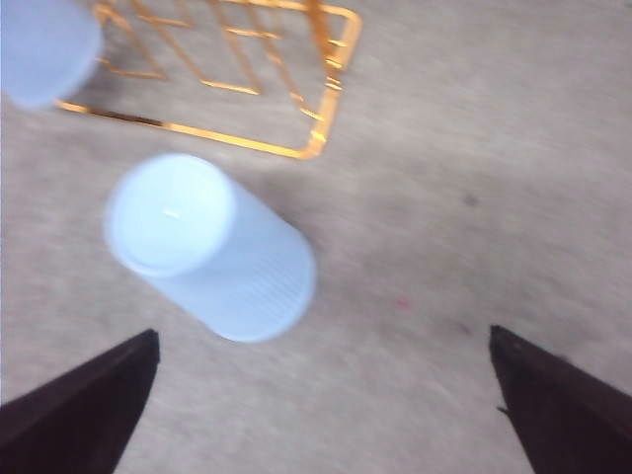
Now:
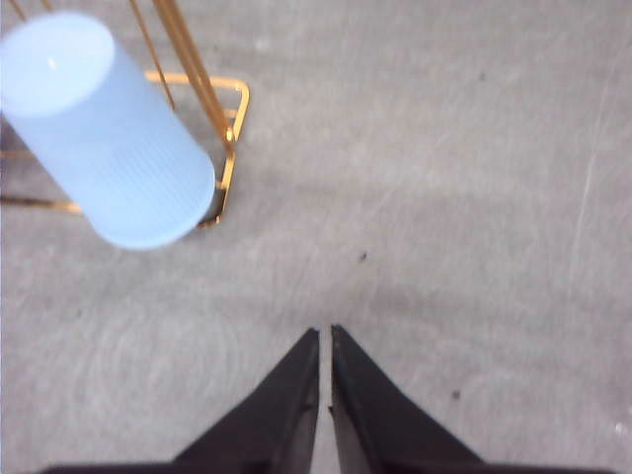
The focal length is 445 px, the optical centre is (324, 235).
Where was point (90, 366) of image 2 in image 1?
hidden
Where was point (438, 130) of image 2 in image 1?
[571, 67]
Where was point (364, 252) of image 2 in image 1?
[472, 194]
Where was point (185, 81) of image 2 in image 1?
[296, 7]
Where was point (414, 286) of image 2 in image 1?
[526, 236]
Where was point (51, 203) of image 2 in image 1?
[161, 123]
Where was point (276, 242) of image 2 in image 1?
[377, 177]
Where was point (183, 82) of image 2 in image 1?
[294, 7]
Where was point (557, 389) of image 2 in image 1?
out of view
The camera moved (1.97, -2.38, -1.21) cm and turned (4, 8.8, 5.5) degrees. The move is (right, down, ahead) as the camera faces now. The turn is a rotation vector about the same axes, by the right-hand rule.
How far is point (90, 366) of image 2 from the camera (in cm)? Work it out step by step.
In image 1: hidden, so can't triangulate
Depth ≈ 28.8 cm
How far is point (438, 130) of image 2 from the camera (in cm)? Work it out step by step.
In image 1: (571, 67)
Lens distortion: small
Corrected for the turn = (571, 67) rotated by (-4, -8.8, -5.5) degrees = (470, 94)
Disparity in y = 94 - 130 = -36 px
Pixels from centre = 94 - 235 = -141 px
Depth = (focal length · move down - pixels from centre · move ahead) / disparity = (445 · (-2.38) - (-141) · (-1.21)) / (-36) = (-1059.1 - 170.61) / (-36) = -1229.71 / (-36) = 34.2 cm
